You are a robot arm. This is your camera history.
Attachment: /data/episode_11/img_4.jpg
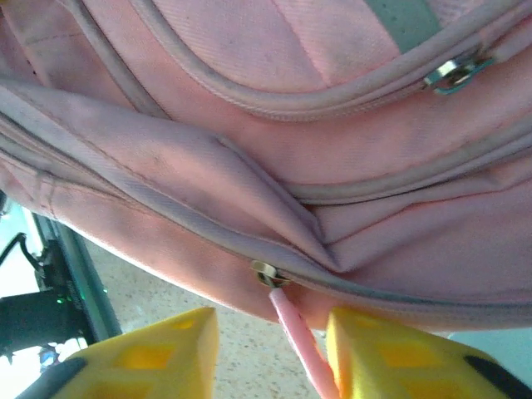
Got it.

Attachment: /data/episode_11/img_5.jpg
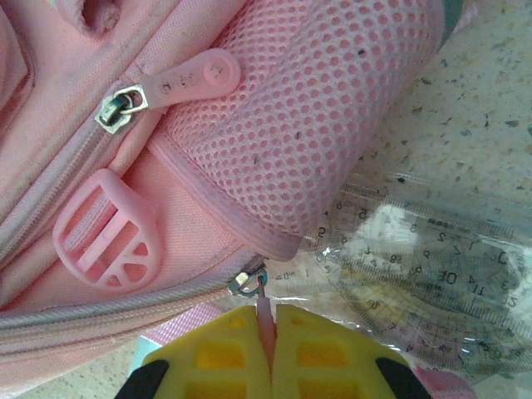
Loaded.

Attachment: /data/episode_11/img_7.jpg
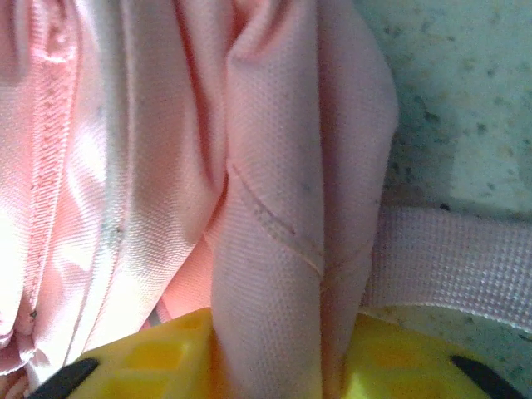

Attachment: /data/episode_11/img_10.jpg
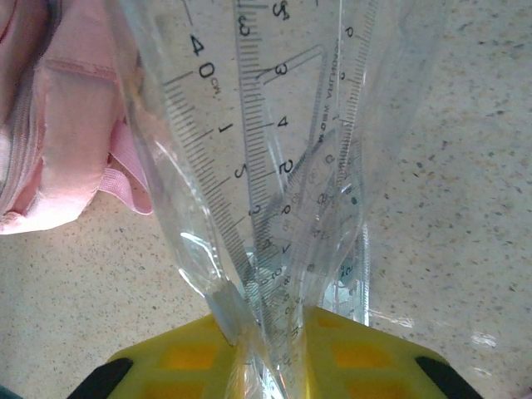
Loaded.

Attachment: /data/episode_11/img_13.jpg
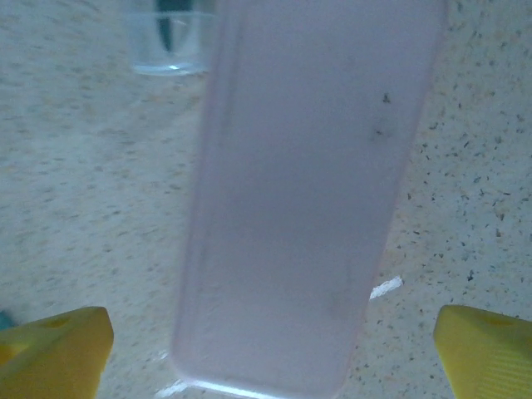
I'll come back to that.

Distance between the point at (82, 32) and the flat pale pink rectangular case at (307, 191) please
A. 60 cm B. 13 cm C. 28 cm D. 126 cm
B.
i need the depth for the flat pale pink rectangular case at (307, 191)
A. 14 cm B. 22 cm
A.
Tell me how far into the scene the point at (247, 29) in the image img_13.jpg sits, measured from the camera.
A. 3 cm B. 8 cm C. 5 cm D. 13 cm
D.
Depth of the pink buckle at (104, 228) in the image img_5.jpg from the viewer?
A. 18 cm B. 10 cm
B.
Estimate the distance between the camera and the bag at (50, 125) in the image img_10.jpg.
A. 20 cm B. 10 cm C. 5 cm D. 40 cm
A.
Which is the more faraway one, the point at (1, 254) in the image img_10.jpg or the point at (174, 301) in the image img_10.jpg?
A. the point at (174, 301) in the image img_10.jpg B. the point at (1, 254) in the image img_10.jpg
B.
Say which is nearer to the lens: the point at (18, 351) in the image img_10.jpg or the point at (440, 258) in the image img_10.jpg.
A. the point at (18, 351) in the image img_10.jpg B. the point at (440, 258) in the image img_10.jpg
B.
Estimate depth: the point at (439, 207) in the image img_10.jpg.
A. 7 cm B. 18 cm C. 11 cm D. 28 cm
B.
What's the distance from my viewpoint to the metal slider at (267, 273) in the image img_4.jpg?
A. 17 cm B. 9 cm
B.
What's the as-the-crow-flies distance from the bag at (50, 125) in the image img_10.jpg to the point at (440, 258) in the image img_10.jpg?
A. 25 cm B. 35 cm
A.
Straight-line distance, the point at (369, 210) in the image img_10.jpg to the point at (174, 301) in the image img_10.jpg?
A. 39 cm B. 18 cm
B.
